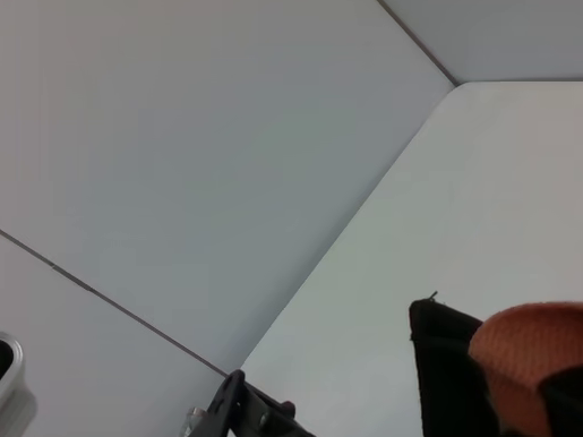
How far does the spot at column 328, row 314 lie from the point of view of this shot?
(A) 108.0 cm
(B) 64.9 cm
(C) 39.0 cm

(B)

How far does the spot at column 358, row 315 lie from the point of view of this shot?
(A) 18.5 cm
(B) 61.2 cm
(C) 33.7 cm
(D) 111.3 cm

(B)

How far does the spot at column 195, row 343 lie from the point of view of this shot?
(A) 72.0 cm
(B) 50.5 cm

(A)

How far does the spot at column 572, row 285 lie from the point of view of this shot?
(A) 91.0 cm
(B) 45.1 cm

(B)

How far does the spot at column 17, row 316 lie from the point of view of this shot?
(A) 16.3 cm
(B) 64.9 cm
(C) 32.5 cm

(B)

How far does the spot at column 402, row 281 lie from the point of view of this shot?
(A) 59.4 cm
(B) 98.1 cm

(A)

